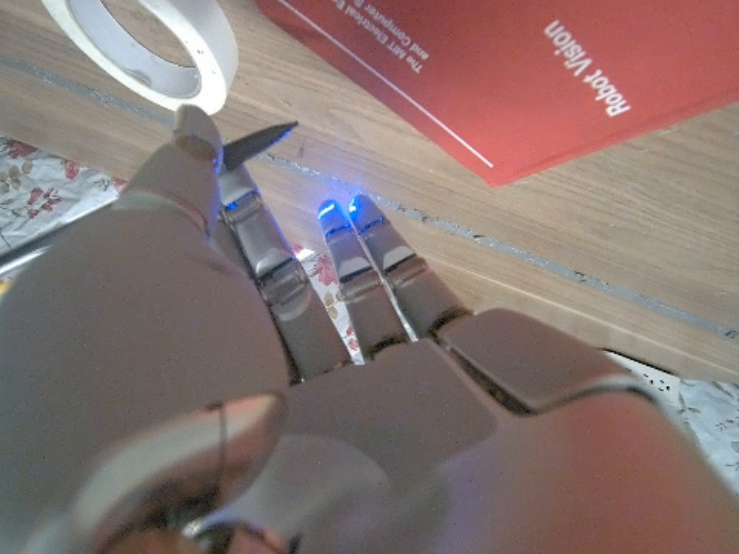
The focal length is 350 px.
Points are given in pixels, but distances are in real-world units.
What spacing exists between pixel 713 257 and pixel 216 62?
0.38 m

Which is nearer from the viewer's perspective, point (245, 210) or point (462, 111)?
point (245, 210)

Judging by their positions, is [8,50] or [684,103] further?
[8,50]

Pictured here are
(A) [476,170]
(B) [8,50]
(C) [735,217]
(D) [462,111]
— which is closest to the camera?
(D) [462,111]

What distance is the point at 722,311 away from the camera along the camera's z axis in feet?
1.24

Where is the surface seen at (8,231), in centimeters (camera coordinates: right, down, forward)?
(-59.5, -6.9, 49.7)

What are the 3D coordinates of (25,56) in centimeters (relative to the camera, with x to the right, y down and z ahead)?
(-31.9, -18.9, 28.5)

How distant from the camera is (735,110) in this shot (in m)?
0.18

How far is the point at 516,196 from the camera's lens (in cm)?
29.2

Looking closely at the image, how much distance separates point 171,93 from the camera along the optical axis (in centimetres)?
24.1

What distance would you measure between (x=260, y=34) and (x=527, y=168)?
17.0 centimetres

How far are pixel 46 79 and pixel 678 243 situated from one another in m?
0.58

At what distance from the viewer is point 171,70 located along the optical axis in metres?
0.24

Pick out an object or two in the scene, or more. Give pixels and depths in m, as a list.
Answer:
- red notebook (541, 70): 0.143 m

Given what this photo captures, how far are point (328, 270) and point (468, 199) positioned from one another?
1.078 feet

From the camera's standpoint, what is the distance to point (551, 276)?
41.4 centimetres

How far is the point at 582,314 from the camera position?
50.0 centimetres

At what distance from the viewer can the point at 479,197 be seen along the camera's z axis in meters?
0.31
